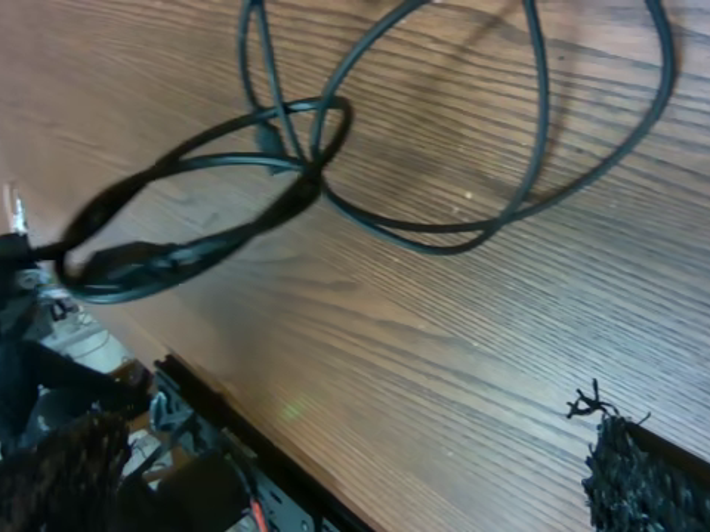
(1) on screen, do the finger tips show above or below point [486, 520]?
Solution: Above.
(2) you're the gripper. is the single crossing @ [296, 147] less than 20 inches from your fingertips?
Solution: Yes.
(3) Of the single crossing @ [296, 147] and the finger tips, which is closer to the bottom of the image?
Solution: The finger tips.
